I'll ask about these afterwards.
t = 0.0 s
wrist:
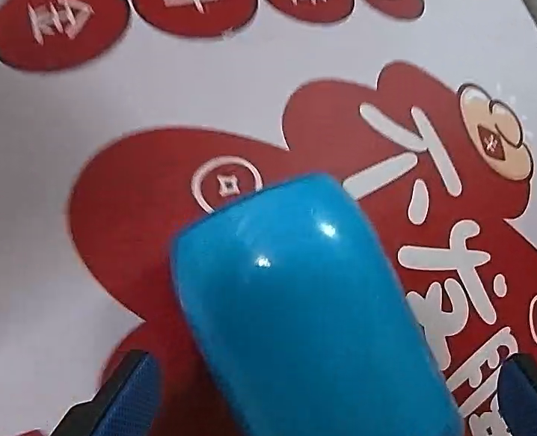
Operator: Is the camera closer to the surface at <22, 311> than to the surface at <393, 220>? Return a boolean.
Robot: True
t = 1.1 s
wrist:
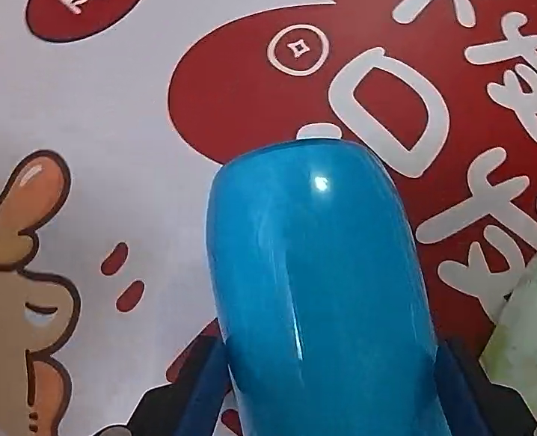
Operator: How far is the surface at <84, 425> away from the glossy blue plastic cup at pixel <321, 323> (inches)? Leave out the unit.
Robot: 4.3
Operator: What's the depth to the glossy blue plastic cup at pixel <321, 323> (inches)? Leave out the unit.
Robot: 4.1
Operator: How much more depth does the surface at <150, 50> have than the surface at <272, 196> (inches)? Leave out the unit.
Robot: 2.9
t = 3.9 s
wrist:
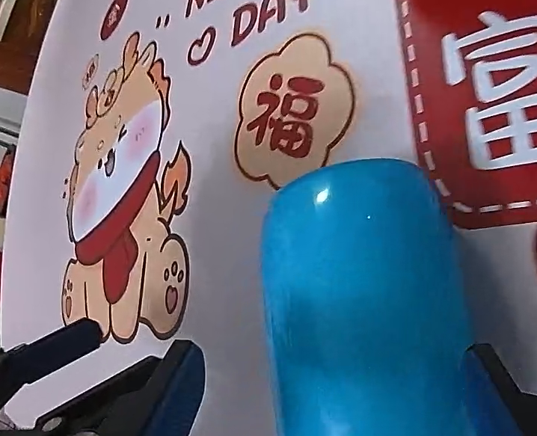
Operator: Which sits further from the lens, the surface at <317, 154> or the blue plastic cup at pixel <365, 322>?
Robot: surface at <317, 154>
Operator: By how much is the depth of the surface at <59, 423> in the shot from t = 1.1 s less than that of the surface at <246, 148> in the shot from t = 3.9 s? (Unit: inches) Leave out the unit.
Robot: 4.2
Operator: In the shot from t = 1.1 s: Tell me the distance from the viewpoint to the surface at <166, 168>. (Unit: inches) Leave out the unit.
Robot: 6.9
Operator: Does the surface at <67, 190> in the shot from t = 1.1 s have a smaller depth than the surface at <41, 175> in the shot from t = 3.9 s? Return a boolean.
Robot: True
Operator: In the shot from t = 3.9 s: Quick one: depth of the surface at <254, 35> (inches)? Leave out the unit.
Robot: 10.7
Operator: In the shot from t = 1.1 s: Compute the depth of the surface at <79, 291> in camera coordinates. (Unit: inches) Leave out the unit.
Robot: 6.3
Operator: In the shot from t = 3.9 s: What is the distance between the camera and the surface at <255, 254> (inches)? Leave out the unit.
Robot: 9.3
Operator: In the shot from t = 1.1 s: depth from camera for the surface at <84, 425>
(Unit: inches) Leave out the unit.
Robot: 5.9
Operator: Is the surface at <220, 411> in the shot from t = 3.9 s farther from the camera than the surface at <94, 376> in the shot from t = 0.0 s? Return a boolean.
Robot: True
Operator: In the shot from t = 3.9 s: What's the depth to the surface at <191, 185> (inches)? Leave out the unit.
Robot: 11.2
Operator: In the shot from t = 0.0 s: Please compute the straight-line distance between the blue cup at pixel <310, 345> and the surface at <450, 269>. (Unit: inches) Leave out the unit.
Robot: 4.3
